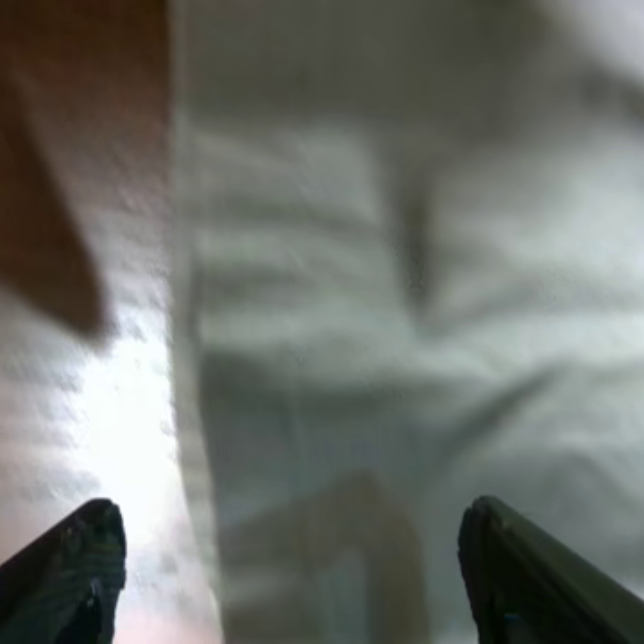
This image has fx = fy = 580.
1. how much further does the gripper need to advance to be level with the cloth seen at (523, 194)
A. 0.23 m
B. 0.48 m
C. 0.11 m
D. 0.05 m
D
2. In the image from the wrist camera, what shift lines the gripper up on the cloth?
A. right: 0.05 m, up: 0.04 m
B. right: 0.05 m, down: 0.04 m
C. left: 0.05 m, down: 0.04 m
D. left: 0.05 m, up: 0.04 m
A
